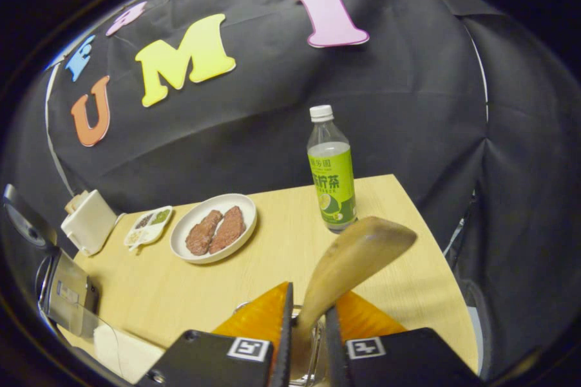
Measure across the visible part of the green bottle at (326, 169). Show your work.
True size ≈ 5.8 cm
Endpoints: (311, 171), (351, 166)
Size in pixels = √((351 − 311)² + (171 − 166)²) = 40 px
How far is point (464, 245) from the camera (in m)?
0.67
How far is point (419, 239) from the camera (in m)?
0.29
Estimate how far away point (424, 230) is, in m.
0.30
